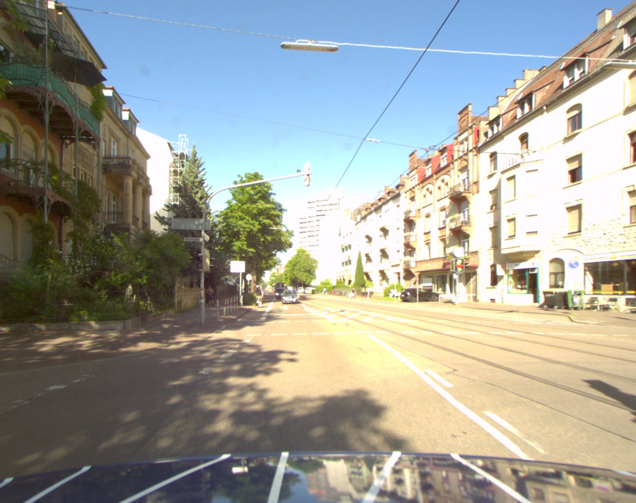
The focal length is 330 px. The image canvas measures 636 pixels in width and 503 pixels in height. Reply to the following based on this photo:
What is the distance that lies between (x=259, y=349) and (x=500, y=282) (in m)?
28.5

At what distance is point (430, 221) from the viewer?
44221 millimetres

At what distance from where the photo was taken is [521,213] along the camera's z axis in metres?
28.0

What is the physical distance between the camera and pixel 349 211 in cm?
7792

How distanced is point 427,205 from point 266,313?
3070 centimetres

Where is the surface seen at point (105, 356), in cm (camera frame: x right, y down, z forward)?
(-525, 256, 741)

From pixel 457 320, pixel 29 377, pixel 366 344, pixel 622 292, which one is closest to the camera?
pixel 29 377

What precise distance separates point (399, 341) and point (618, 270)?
64.0 feet

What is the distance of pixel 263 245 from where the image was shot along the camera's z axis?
4069 centimetres

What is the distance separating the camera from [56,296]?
33.2 feet

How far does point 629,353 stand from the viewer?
8.90 m

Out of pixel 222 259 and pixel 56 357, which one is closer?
pixel 56 357

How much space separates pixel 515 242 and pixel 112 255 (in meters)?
28.9

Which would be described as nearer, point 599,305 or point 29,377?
point 29,377

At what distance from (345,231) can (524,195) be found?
54.5 metres

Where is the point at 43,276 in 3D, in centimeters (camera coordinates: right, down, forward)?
(-910, 81, 1003)

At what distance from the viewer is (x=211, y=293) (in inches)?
997

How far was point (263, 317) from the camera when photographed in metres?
18.1

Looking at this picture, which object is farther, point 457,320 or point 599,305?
point 599,305

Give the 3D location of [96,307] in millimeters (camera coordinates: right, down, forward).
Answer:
(-7535, 1871, 10343)

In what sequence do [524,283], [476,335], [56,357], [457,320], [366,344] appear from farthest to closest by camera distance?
[524,283], [457,320], [476,335], [366,344], [56,357]

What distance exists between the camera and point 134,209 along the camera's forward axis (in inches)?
917

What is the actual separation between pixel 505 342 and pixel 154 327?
39.6ft
